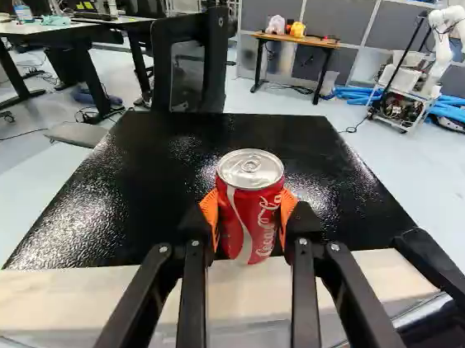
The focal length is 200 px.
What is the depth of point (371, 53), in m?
2.621
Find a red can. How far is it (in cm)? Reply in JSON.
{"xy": [249, 178], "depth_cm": 14.6}
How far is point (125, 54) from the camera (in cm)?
372.1
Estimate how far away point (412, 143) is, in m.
2.114
